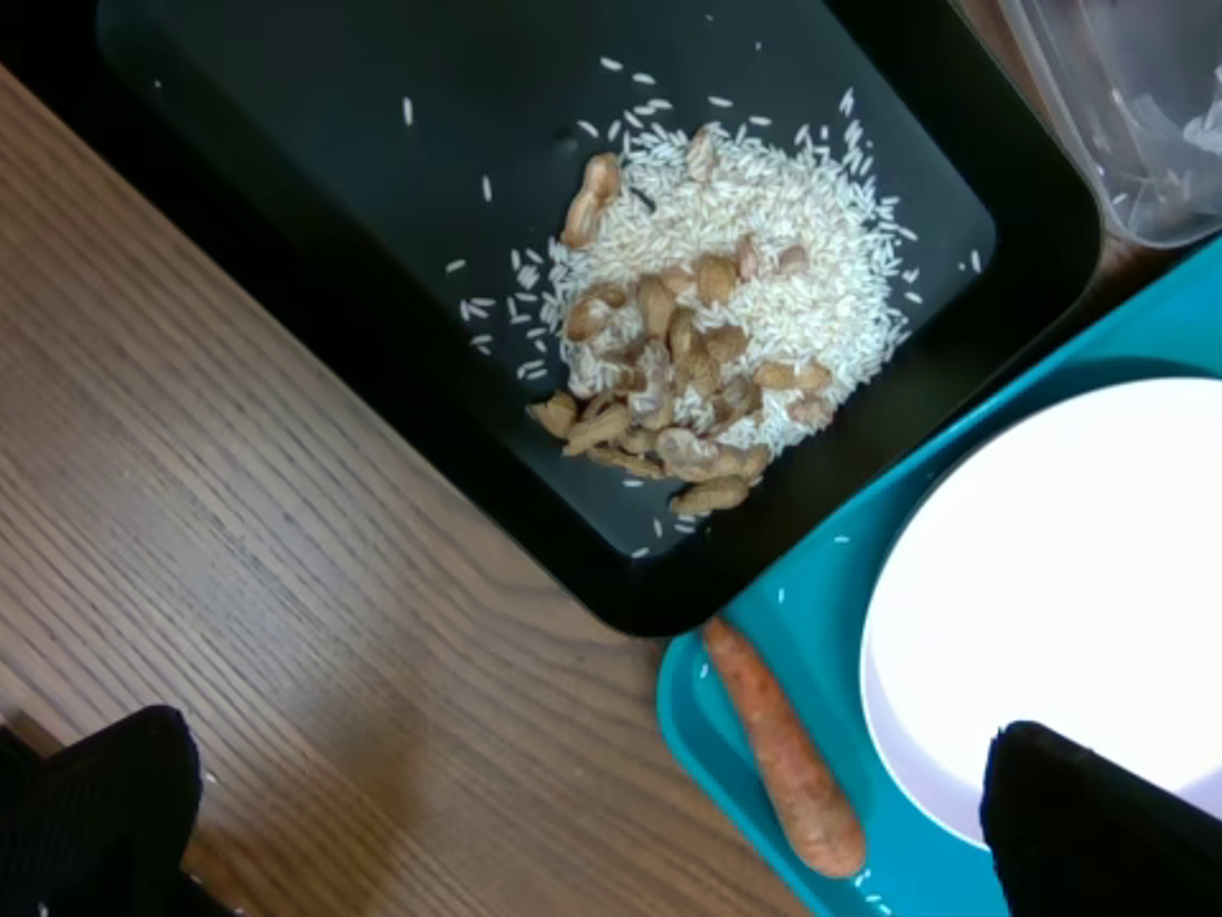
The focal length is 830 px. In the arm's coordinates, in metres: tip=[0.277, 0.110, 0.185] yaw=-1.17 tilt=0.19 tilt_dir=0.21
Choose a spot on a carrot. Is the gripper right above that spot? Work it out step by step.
Carrot: pixel (803, 788)
Going straight down, the gripper lands at: (570, 416)
Error right in the image ≈ 0.082 m
Error up in the image ≈ -0.130 m
Image right, in the arm's axes = (cos(yaw), sin(yaw)) = (cos(-1.17), sin(-1.17)) = (0.390, -0.921)
Image up, in the arm's axes = (-sin(yaw), cos(yaw)) = (0.921, 0.390)
Move = error right × image right + error up × image up = 0.082 × (0.390, -0.921) + (-0.130) × (0.921, 0.390) = (-0.088, -0.126) m
Goal = tip + move = (0.277, 0.110) + (-0.088, -0.126) = (0.189, -0.016) m
Length of the move = √((-0.088)² + (-0.126)²) = 0.154 m
Lined up (within 0.02 m)? 0.154 ≥ 0.02, so no
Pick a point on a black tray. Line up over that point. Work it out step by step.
Black tray: pixel (230, 98)
Going straight down, the gripper lands at: (570, 416)
Error right in the image ≈ -0.102 m
Error up in the image ≈ 0.097 m
Image right, in the arm's axes = (cos(yaw), sin(yaw)) = (cos(-1.17), sin(-1.17)) = (0.390, -0.921)
Image up, in the arm's axes = (-sin(yaw), cos(yaw)) = (0.921, 0.390)
Move = error right × image right + error up × image up = -0.102 × (0.390, -0.921) + 0.097 × (0.921, 0.390) = (0.050, 0.132) m
Goal = tip + move = (0.277, 0.110) + (0.050, 0.132) = (0.327, 0.242) m
Length of the move = √(0.050² + 0.132²) = 0.141 m
Lined up before the move (within 0.02 m)? 0.141 ≥ 0.02, so no
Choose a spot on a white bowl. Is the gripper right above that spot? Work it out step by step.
White bowl: pixel (1141, 587)
Going straight down, the gripper lands at: (570, 416)
Error right in the image ≈ 0.207 m
Error up in the image ≈ -0.064 m
Image right, in the arm's axes = (cos(yaw), sin(yaw)) = (cos(-1.17), sin(-1.17)) = (0.390, -0.921)
Image up, in the arm's axes = (-sin(yaw), cos(yaw)) = (0.921, 0.390)
Move = error right × image right + error up × image up = 0.207 × (0.390, -0.921) + (-0.064) × (0.921, 0.390) = (0.022, -0.216) m
Goal = tip + move = (0.277, 0.110) + (0.022, -0.216) = (0.299, -0.106) m
Length of the move = √(0.022² + (-0.216)²) = 0.217 m
Lined up (within 0.02 m)? 0.217 ≥ 0.02, so no
